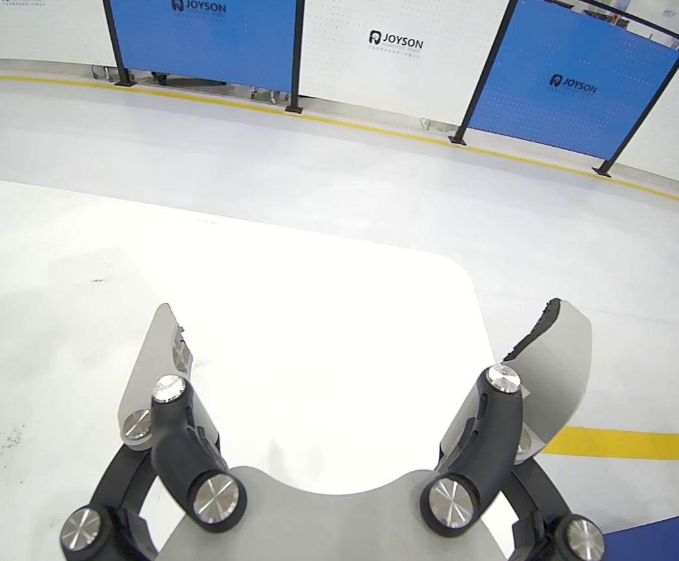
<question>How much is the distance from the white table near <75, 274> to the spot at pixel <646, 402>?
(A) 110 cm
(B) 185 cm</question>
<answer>B</answer>
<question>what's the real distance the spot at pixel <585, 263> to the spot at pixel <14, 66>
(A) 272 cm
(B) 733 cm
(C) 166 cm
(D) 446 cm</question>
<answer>D</answer>
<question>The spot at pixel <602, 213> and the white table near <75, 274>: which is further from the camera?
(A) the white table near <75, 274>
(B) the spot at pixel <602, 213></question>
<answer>B</answer>
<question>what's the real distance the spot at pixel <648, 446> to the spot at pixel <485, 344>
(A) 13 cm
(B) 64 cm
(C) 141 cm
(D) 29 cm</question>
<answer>C</answer>
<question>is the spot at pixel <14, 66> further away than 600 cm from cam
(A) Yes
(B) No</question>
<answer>B</answer>
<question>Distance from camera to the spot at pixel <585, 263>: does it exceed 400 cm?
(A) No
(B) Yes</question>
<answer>A</answer>
